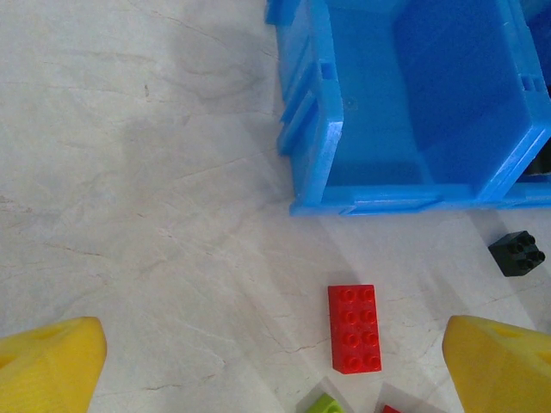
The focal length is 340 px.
- For this image, determine the depth of point (325, 337). (in mm) Digits only.
= 266
- Out of point (146, 126) and point (47, 360), which one is the farther away?
= point (146, 126)
- What depth would a depth sensor at the camera report for point (472, 287) in mm? Digits only.
= 305
